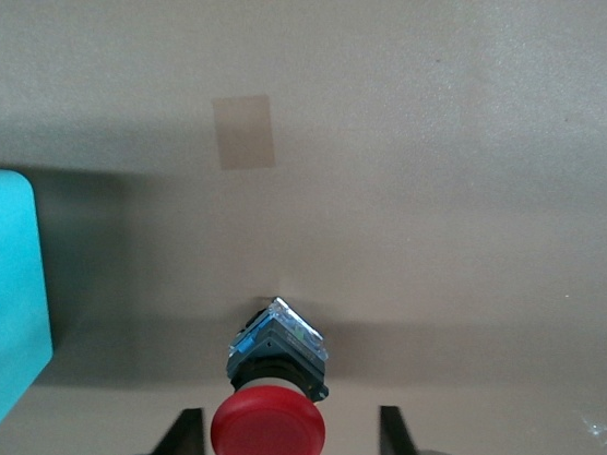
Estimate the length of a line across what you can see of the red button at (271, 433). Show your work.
True span ≈ 3.7 cm
Edges: (211, 433), (324, 433)
Span in pixels = 324 − 211 = 113 px
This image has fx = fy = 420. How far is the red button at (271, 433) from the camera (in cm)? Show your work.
Distance = focal length × true span / span in pixels = 420 × 3.7 / 113 = 13.8 cm
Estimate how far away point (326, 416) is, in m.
0.229
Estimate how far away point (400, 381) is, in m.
0.223
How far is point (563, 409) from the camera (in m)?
0.233
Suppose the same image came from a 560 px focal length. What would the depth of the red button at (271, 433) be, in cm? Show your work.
Distance = focal length × true span / span in pixels = 560 × 3.7 / 113 = 18.3 cm
